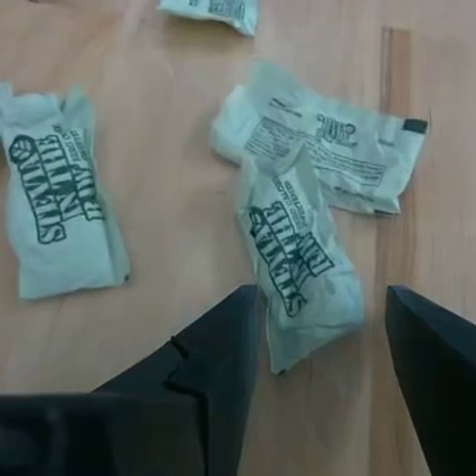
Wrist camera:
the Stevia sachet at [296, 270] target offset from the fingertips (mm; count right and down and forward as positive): [-9, -9, +4]
